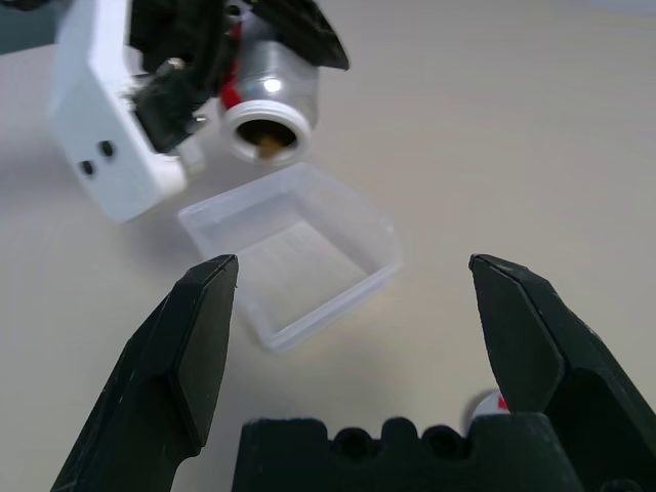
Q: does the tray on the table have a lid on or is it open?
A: Open, no lid.
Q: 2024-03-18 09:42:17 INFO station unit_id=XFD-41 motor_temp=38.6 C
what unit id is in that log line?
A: The unit id is XFD-41.
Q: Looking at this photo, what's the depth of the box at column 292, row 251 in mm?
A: 293 millimeters
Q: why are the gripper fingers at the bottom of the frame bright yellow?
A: They're not yellow, they're black.
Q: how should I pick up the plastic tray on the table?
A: Grip it gently by the rim.
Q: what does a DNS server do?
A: It translates domain names into IP addresses.
